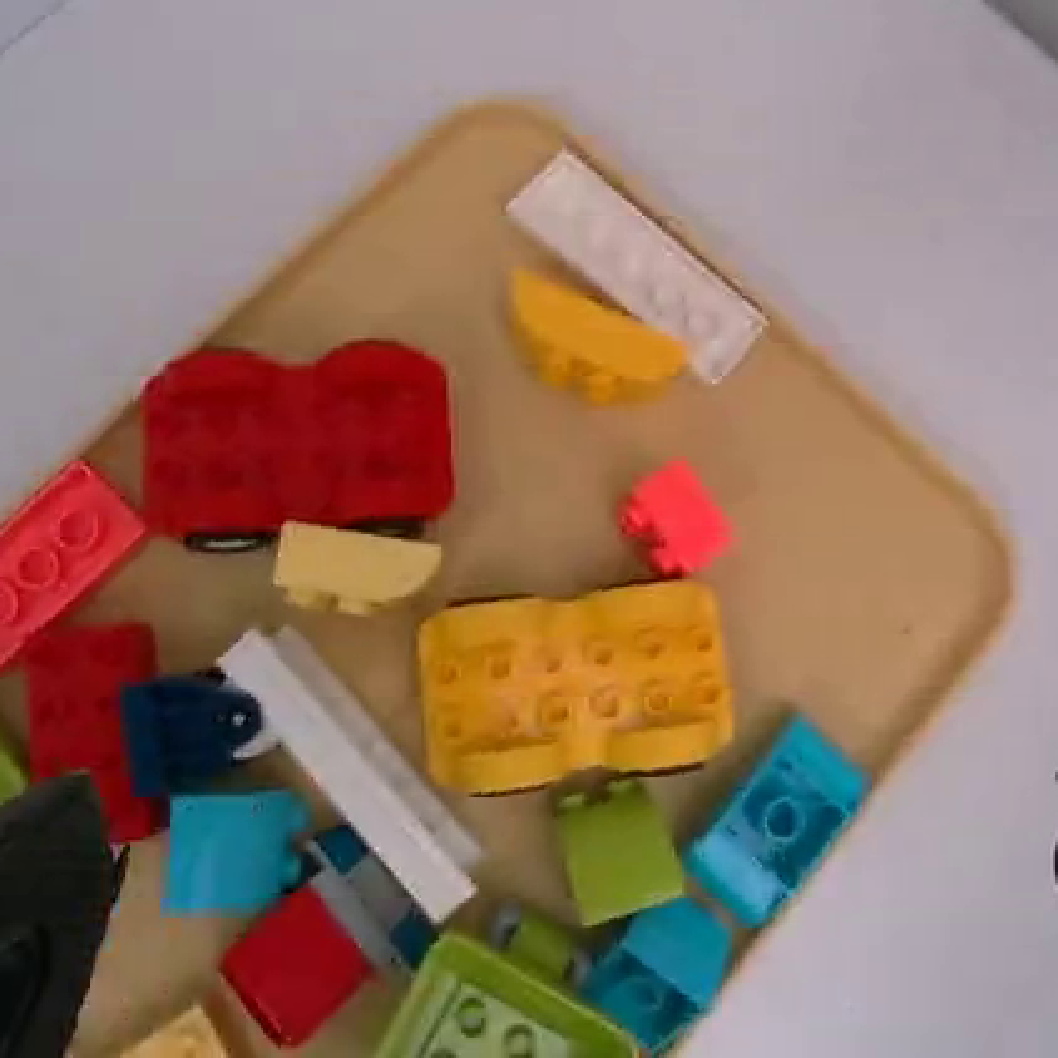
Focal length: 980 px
Prompt: Is a finger opening of 1 cm wide enough for the small red block located at 680,517?
a: Yes
b: No
Response: b: No

Prompt: Which 3D move takes the white long block located at 638,264 to the small red block located at 680,517, stated as camera left/right, up/down and forward/back distances?
a: right 1.2 cm, down 8.8 cm, back 3.6 cm
b: right 1.2 cm, up 8.8 cm, back 3.6 cm
Response: a: right 1.2 cm, down 8.8 cm, back 3.6 cm

